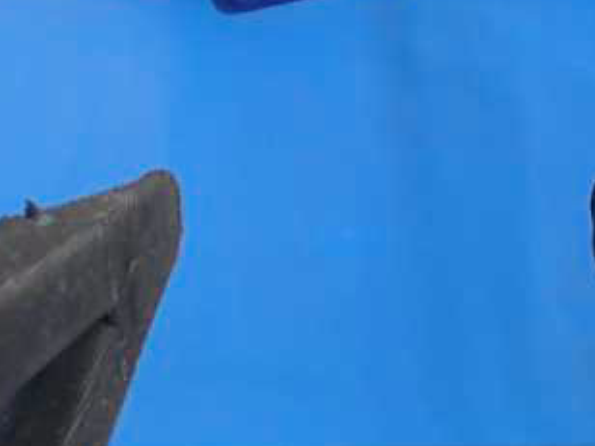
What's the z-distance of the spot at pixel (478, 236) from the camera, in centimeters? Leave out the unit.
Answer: 51.2
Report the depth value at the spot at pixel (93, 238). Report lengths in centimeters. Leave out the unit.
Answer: 13.5
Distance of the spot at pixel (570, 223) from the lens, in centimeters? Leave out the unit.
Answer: 51.8
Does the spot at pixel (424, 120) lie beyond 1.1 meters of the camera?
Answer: No
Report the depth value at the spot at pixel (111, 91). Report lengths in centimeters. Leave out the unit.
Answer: 55.9
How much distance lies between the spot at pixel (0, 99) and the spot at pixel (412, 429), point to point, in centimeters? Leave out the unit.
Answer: 24.0
